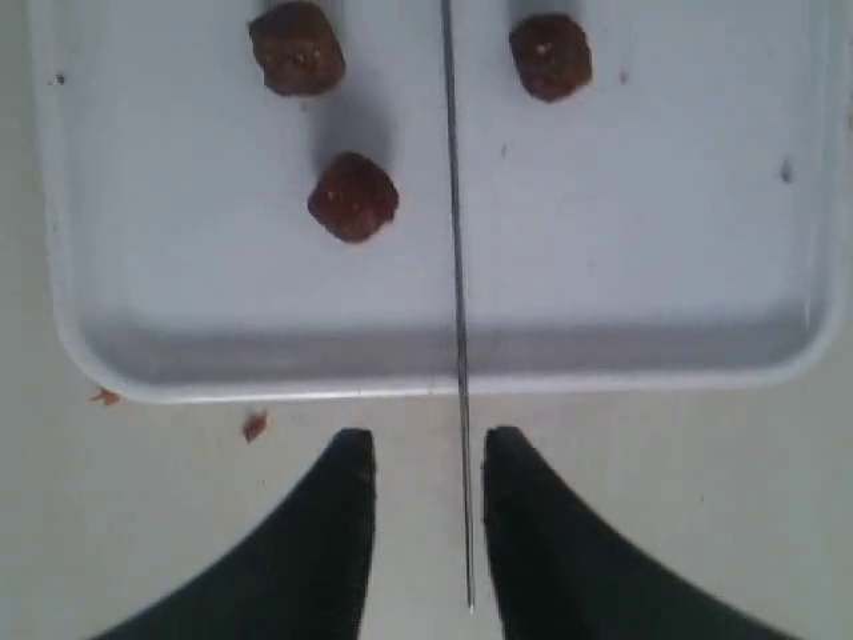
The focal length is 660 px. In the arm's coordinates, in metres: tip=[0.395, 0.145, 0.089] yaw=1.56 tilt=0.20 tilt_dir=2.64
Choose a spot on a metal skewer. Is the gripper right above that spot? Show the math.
Metal skewer: pixel (448, 67)
Spot straight below the gripper: (394, 337)
Offset right in the image ~ 0.016 m
Offset up in the image ~ 0.089 m
Image right, in the arm's axes = (cos(yaw), sin(yaw)) = (cos(1.56), sin(1.56)) = (0.011, 1.000)
Image up, in the arm's axes = (-sin(yaw), cos(yaw)) = (-1.000, 0.011)
Move = offset right * image right + offset up * image up = 0.016 * (0.011, 1.000) + 0.089 * (-1.000, 0.011) = (-0.089, 0.017) m
Target = tip + move = (0.395, 0.145) + (-0.089, 0.017) = (0.306, 0.162) m
Length of the move = sqrt((-0.089)**2 + 0.017**2) = 0.091 m
Lined up (within 0.02 m)? 0.091 >= 0.02, so no
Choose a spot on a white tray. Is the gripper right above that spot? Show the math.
White tray: pixel (644, 252)
Spot straight below the gripper: (394, 337)
Offset right in the image ~ 0.088 m
Offset up in the image ~ 0.029 m
Image right, in the arm's axes = (cos(yaw), sin(yaw)) = (cos(1.56), sin(1.56)) = (0.011, 1.000)
Image up, in the arm's axes = (-sin(yaw), cos(yaw)) = (-1.000, 0.011)
Move = offset right * image right + offset up * image up = 0.088 * (0.011, 1.000) + 0.029 * (-1.000, 0.011) = (-0.028, 0.088) m
Target = tip + move = (0.395, 0.145) + (-0.028, 0.088) = (0.367, 0.233) m
Length of the move = sqrt((-0.028)**2 + 0.088**2) = 0.092 m
Lined up (within 0.02 m)? 0.092 >= 0.02, so no
